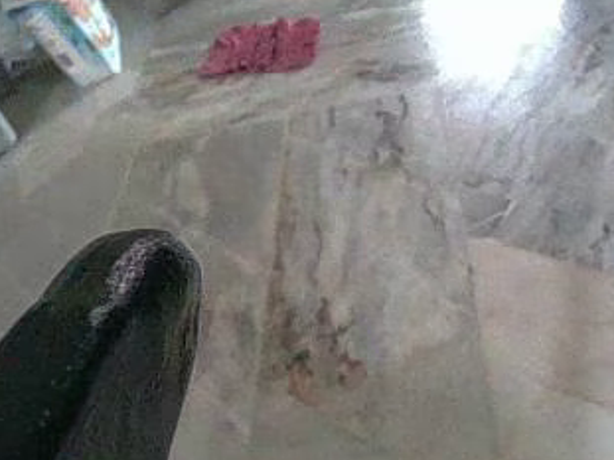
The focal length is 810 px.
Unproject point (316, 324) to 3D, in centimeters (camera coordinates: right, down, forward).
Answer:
(1.5, 13.4, 111.7)

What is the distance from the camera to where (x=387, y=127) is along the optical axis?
4.716ft

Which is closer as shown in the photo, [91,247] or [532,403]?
[91,247]

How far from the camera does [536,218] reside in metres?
1.166

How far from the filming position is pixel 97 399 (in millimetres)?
69

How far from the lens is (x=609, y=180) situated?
1190mm

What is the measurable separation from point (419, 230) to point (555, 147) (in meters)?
0.285

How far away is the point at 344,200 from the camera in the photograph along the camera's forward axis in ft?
4.290

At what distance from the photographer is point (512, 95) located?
1.421m

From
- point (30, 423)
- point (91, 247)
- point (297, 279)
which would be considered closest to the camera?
point (30, 423)

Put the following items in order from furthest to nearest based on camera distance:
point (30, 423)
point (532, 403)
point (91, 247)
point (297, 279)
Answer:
1. point (297, 279)
2. point (532, 403)
3. point (91, 247)
4. point (30, 423)

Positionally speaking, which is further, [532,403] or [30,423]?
[532,403]

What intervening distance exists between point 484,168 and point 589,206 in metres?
0.192

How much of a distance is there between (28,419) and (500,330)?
39.74 inches

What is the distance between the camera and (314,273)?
1.197 m

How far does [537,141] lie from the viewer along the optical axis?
1.305m

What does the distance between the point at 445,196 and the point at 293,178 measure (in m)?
0.279

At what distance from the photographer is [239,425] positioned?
3.358 feet

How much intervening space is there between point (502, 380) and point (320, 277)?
0.331 metres

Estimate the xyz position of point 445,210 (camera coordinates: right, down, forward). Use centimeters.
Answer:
(21.7, -3.0, 123.1)

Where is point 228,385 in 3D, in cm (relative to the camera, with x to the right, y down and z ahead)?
(-10.3, 20.9, 107.6)

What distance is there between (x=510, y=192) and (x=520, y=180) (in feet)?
0.102
